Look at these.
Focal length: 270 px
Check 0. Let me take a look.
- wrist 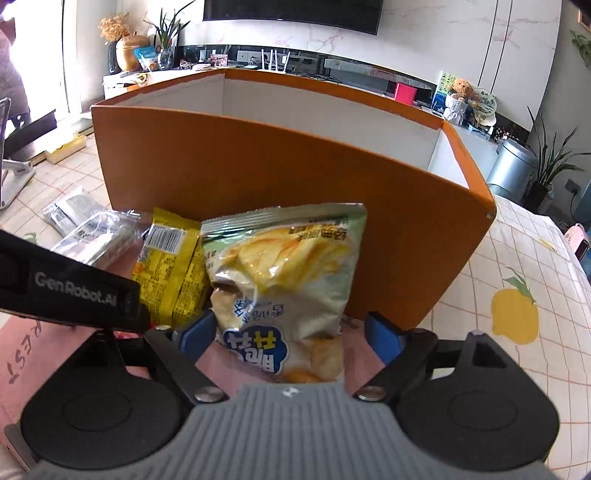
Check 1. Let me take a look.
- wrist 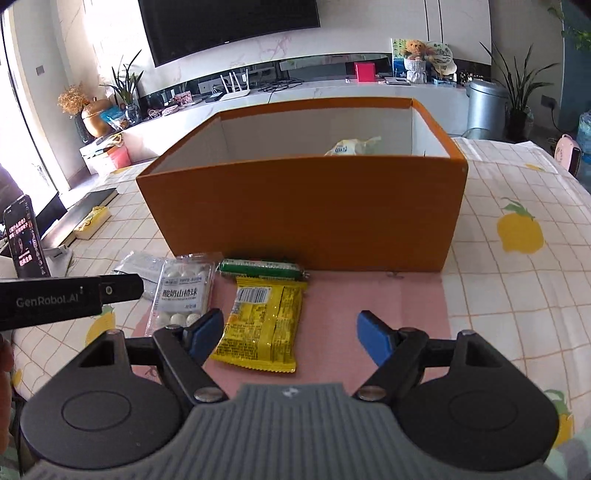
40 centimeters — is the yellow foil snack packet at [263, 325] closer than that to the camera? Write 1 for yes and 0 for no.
1

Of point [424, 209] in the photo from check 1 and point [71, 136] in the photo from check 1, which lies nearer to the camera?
It's point [424, 209] in the photo from check 1.

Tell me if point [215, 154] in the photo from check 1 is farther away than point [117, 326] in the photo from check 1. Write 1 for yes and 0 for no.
1

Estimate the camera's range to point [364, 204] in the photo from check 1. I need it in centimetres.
Maybe 20.6 centimeters.

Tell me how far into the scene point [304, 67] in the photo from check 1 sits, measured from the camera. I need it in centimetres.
I'd estimate 156.0 centimeters.

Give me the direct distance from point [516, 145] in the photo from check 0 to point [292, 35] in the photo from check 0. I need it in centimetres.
roughly 151.2 centimeters

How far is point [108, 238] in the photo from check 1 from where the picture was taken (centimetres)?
I'd say 38.2 centimeters.

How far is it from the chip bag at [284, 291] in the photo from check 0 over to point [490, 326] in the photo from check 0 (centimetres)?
approx 20.0 centimeters

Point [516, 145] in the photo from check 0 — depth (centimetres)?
It's about 103.9 centimeters away.

